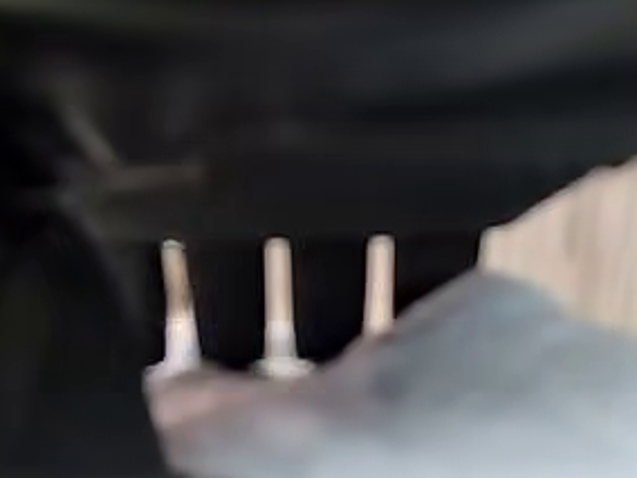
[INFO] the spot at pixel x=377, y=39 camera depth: 66 mm
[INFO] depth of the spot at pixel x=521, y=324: 130 mm
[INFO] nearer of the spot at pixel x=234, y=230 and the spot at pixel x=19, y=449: the spot at pixel x=19, y=449
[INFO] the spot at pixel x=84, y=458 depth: 70 mm
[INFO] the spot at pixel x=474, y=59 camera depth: 68 mm
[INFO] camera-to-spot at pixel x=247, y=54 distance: 67 mm
